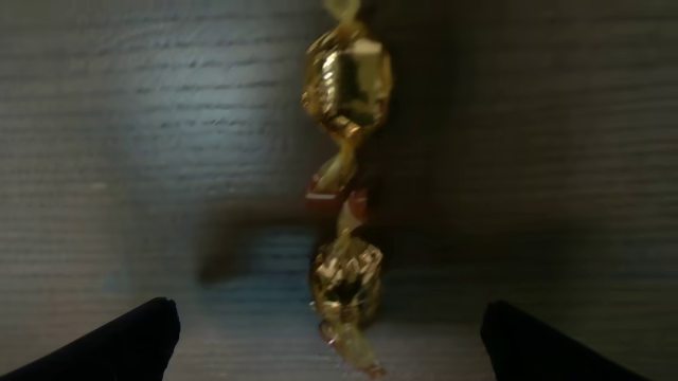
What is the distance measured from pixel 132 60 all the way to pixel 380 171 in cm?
7.3

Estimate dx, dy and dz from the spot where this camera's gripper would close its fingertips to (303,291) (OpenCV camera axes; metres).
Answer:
(-0.011, 0.001, 0.012)

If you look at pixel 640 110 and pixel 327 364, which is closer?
pixel 640 110

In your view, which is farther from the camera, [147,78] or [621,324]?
[621,324]

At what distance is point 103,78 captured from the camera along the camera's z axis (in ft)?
0.30

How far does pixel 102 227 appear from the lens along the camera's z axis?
0.10 meters

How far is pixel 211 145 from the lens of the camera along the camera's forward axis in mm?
98

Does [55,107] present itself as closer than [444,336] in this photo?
Yes

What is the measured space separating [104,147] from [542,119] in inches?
4.85

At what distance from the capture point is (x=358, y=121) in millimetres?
83

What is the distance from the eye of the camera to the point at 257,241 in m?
0.11

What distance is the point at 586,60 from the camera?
0.09 metres

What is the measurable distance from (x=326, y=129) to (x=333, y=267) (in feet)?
0.13

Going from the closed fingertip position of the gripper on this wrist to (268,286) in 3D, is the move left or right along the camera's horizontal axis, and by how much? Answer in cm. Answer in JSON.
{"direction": "left", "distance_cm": 2.2}

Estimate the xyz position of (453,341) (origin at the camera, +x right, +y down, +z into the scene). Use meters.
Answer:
(0.039, 0.050, 0.116)

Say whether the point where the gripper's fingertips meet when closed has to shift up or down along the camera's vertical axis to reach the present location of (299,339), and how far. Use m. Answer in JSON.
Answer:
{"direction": "down", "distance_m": 0.018}

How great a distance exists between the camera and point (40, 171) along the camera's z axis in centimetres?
10.0

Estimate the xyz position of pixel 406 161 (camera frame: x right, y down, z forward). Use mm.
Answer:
(20, -9, 98)

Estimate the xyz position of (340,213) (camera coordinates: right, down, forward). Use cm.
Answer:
(0.1, 0.6, 10.0)

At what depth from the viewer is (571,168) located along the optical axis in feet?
0.32

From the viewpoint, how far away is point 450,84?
92 mm

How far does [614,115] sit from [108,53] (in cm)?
13.7

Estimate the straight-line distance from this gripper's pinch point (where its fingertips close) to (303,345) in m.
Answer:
0.03

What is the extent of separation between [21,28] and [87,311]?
8.6cm

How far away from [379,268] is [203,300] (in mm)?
59
